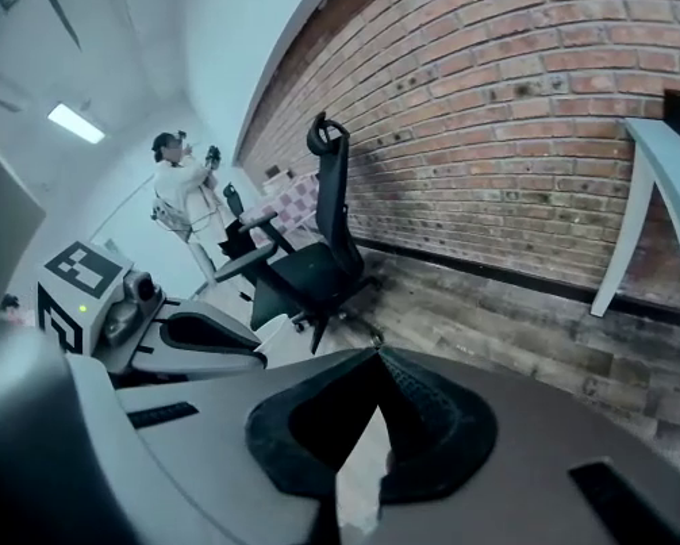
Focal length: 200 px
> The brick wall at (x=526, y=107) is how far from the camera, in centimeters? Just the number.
29.7
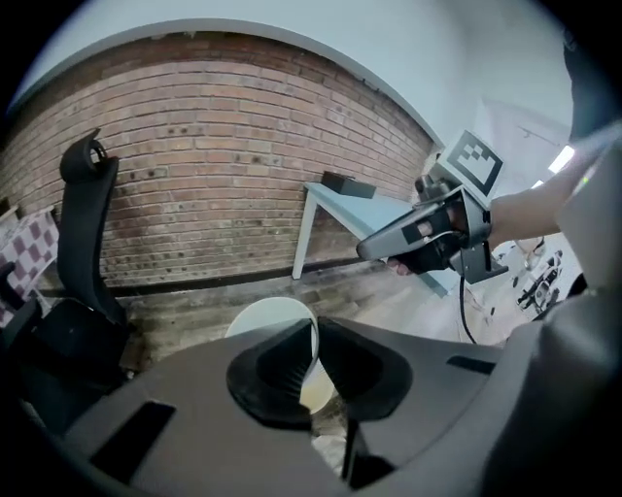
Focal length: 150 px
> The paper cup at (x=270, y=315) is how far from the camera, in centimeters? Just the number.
11.5
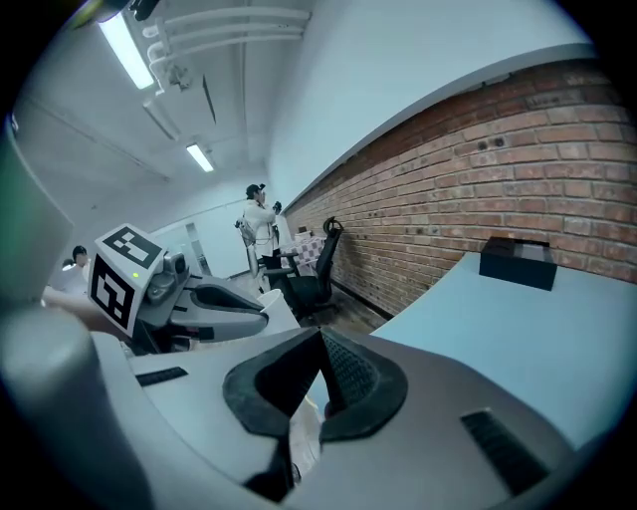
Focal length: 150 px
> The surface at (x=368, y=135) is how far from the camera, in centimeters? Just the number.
70.1
